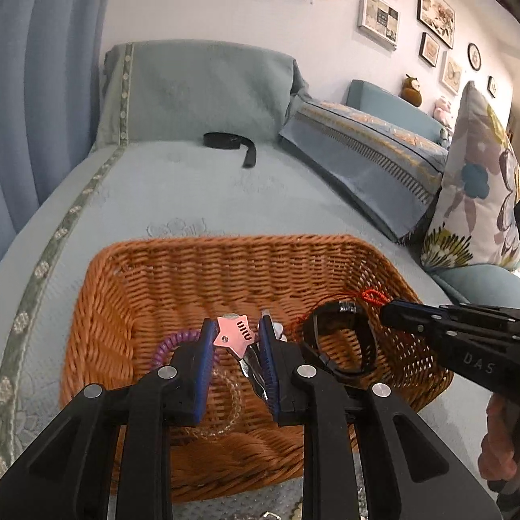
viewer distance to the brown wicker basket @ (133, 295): 210 millimetres
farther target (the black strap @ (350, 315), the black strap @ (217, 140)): the black strap @ (217, 140)
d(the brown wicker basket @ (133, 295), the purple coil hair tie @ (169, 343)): 63 millimetres
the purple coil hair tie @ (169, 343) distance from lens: 179 millimetres
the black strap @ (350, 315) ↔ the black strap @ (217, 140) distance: 794 millimetres
